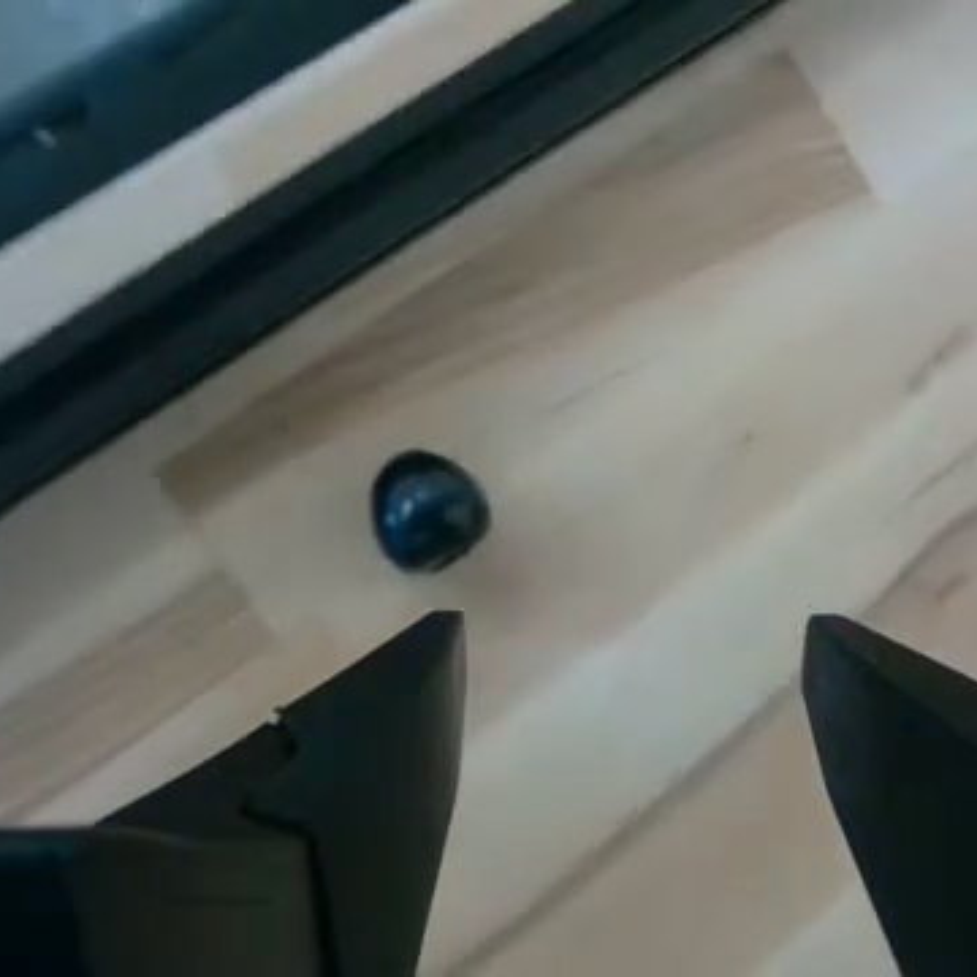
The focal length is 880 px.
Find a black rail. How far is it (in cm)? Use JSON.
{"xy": [226, 272], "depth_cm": 19.4}
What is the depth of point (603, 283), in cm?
21.0
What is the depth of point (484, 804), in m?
0.204
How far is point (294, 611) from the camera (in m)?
0.198
